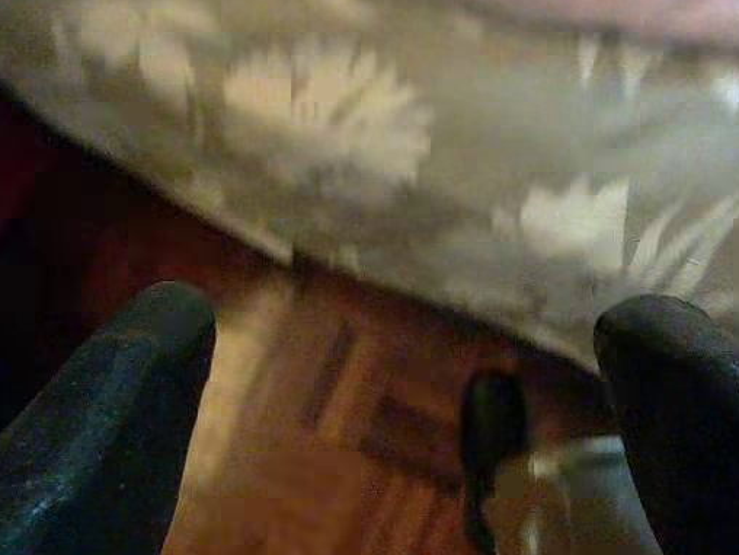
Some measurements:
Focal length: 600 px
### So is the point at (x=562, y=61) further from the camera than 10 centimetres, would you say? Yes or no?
Yes.

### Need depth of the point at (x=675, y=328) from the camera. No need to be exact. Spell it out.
Eight centimetres.

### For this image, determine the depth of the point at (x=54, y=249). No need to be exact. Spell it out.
Seventy-six centimetres.

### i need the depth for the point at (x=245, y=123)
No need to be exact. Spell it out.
Twenty-eight centimetres.

